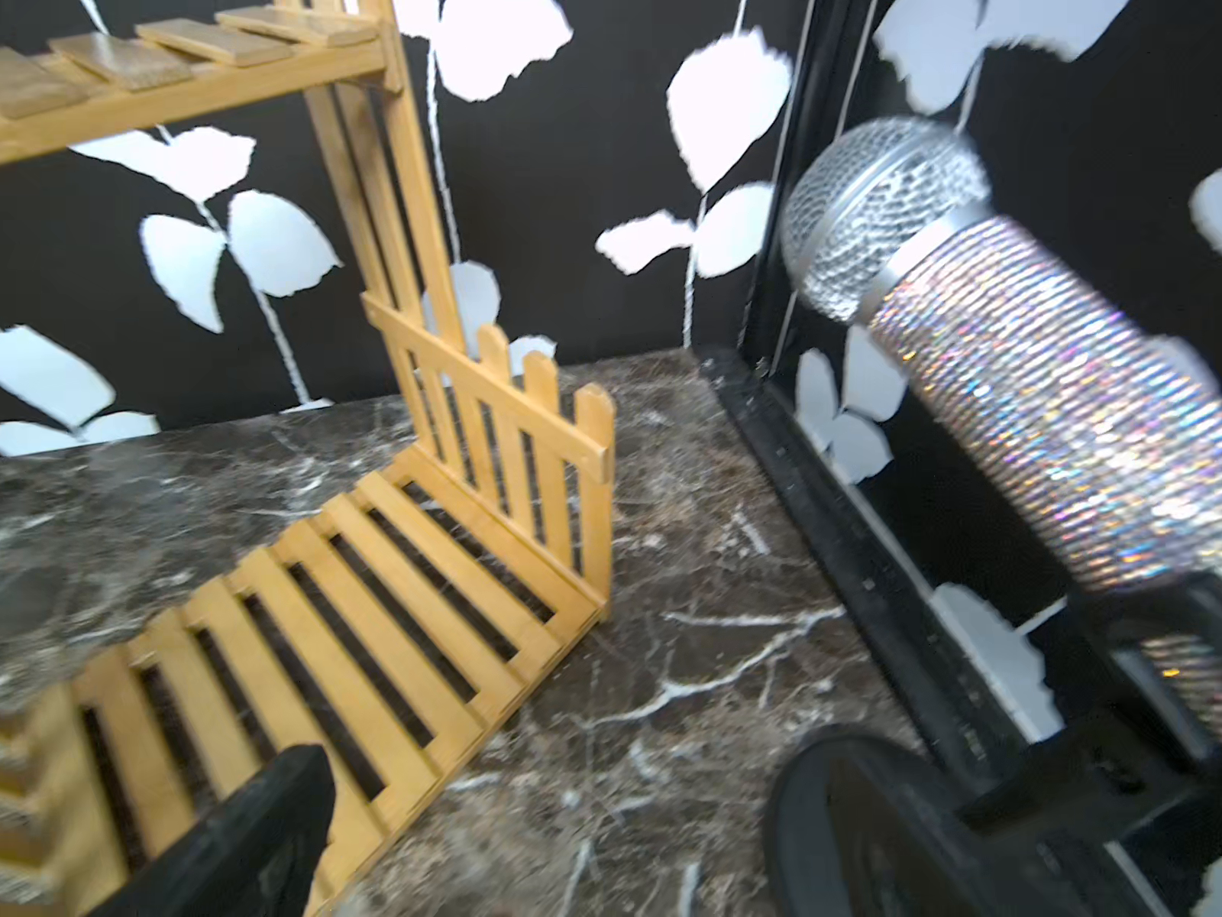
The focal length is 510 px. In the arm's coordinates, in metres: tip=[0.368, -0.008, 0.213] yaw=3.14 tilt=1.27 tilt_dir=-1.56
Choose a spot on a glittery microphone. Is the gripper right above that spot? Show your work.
Glittery microphone: pixel (1146, 485)
Where the gripper would land: below the picture
Gap right in the picture ~ 0.121 m
Gap up in the picture ~ 0.042 m
Picture right, in the arm's axes = (cos(yaw), sin(yaw)) = (cos(3.14), sin(3.14)) = (-1.000, 0.002)
Picture up, in the arm's axes = (-sin(yaw), cos(yaw)) = (-0.002, -1.000)
Move = gap right * picture right + gap up * picture up = 0.121 * (-1.000, 0.002) + 0.042 * (-0.002, -1.000) = (-0.121, -0.042) m
Target = tip + move = (0.368, -0.008) + (-0.121, -0.042) = (0.247, -0.050) m
Length of the move = sqrt((-0.121)**2 + (-0.042)**2) = 0.128 m
Lined up (within 0.02 m)? 0.128 >= 0.02, so no
